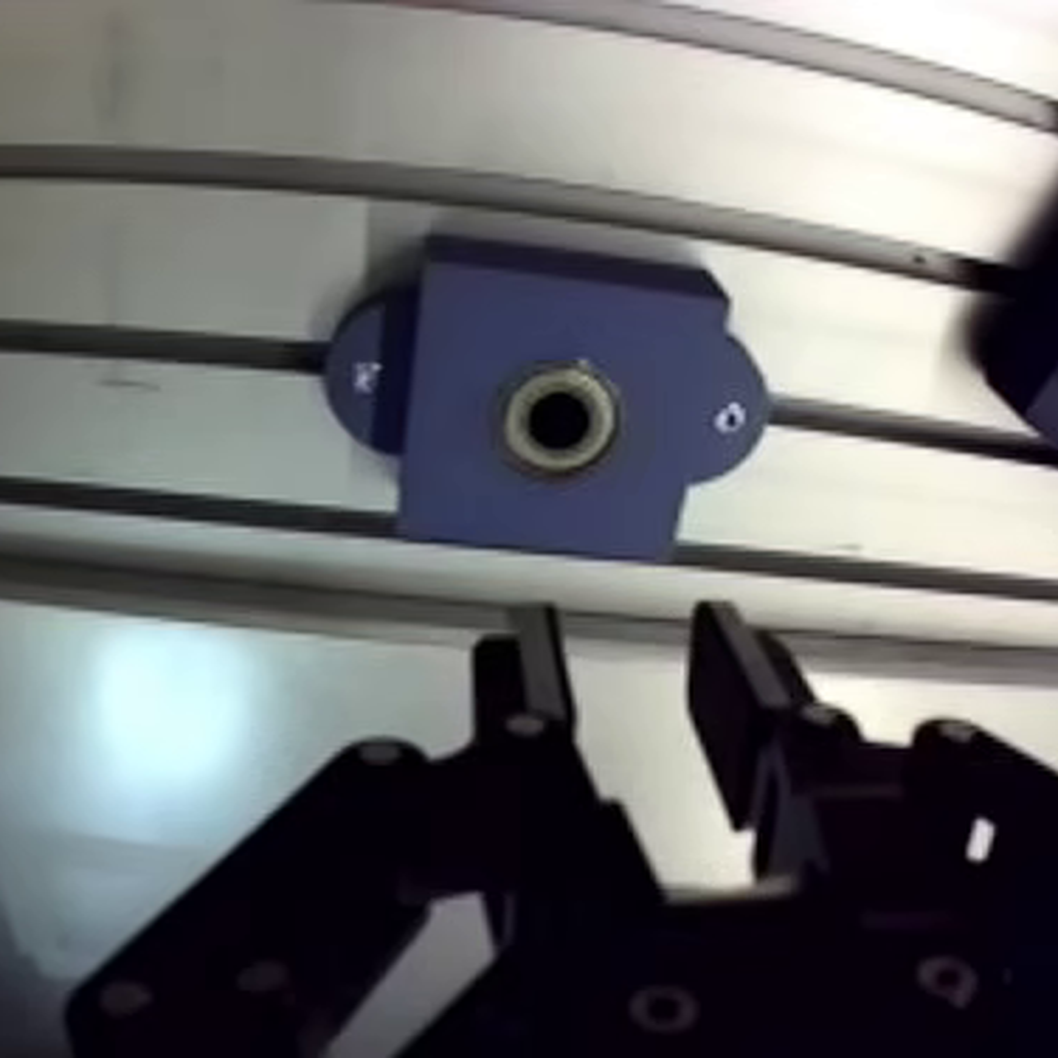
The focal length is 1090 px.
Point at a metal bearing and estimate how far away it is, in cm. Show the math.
Location: (564, 400)
Edge pixels: (502, 419), (617, 419)
Size in the image = 617 - 502 = 115 px
Actual size ~ 2.9 cm
Distance = focal length * actual size / size in the image = 1090 * 2.9 / 115 = 27.5 cm
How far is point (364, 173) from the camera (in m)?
0.265
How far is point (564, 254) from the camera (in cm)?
26.0
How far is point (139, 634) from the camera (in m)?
0.318
